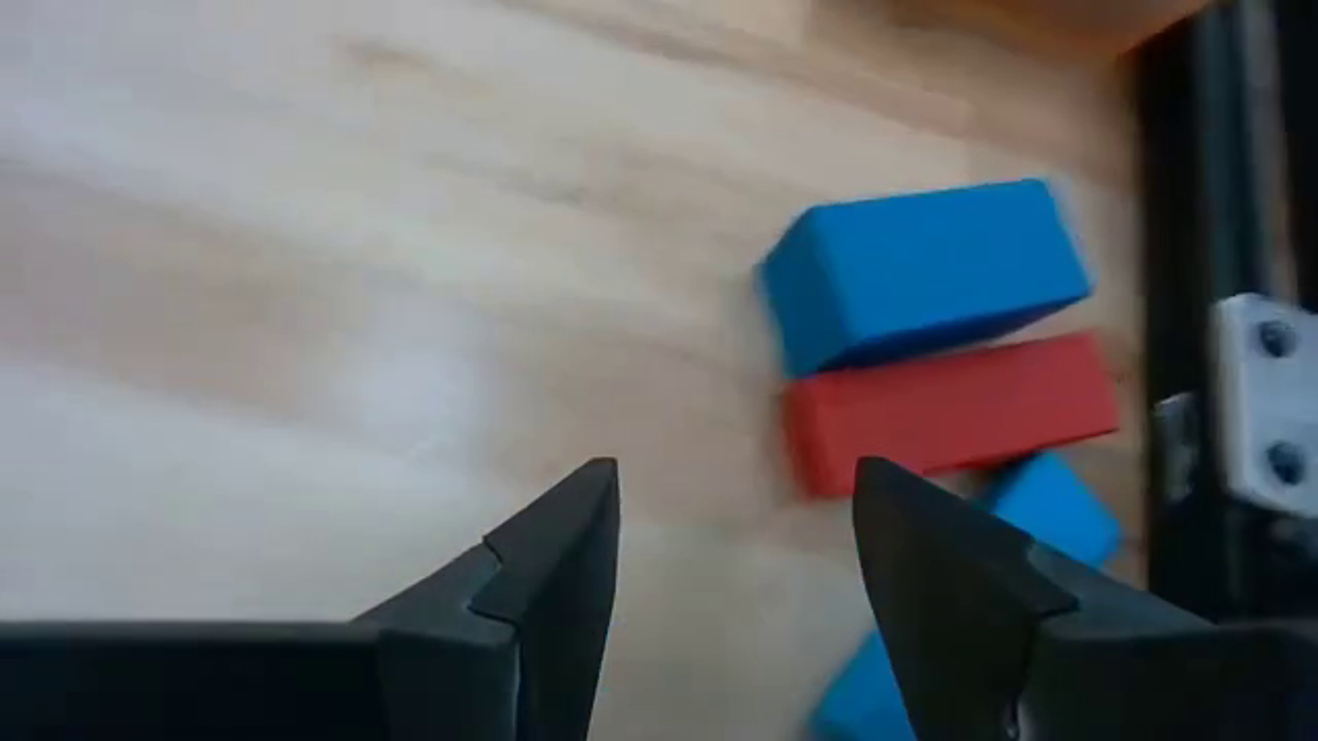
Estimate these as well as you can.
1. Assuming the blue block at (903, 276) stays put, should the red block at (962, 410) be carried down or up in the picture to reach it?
up
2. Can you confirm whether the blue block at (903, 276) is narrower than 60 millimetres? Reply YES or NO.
YES
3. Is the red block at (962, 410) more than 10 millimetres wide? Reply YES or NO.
YES
